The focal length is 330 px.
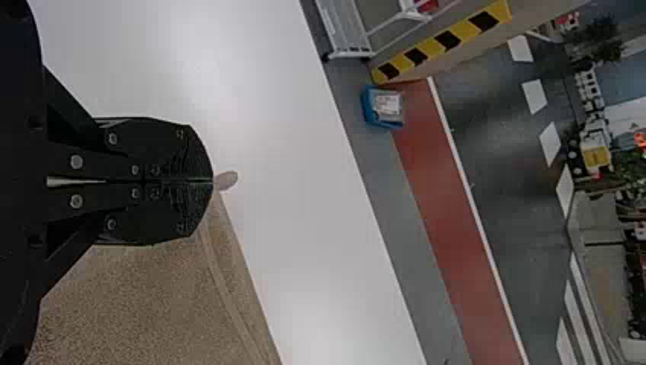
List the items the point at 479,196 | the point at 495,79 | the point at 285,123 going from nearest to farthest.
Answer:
the point at 285,123
the point at 479,196
the point at 495,79

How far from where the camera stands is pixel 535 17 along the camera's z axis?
180.6 cm

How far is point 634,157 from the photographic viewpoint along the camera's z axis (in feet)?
23.053

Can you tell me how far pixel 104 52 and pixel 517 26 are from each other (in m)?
2.207

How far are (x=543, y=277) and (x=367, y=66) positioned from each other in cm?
348.1

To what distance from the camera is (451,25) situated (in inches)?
66.36

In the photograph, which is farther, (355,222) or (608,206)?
(608,206)

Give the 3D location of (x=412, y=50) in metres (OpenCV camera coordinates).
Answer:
(0.504, -0.740, 1.865)

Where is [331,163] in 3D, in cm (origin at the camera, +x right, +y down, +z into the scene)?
(1.0, -2.2, 41.2)

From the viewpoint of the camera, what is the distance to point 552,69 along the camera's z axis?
8.980m

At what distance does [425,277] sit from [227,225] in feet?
6.318

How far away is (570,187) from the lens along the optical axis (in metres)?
6.685

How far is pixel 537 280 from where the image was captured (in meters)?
3.652

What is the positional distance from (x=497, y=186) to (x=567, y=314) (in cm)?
230.9

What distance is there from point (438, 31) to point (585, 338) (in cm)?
517.0

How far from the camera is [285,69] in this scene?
0.390 m

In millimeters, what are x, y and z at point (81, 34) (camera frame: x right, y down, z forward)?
(-185, -113, 250)

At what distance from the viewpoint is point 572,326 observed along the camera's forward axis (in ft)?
13.906

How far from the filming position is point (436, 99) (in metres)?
2.749

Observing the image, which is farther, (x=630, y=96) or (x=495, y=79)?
(x=630, y=96)

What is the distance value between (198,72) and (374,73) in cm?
188.1

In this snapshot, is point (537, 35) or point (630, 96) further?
point (630, 96)

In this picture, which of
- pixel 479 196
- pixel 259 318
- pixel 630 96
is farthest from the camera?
pixel 630 96
